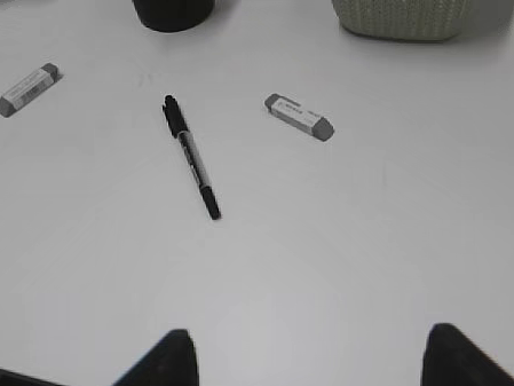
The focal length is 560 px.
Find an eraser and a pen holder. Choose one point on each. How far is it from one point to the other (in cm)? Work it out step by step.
Eraser: at (281, 105), depth ≈ 47.0 cm
Pen holder: at (397, 20), depth ≈ 48.9 cm
Difference in the image plane ≈ 12.7 cm
Depth difference = 48.9 − 47.0 = 1.9 cm
Straight-line distance = √(difference in the image plane² + depth difference²) = √(12.7² + 1.9²) = 12.8 cm
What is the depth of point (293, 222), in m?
0.417
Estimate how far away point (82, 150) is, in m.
0.471
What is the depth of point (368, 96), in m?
0.482
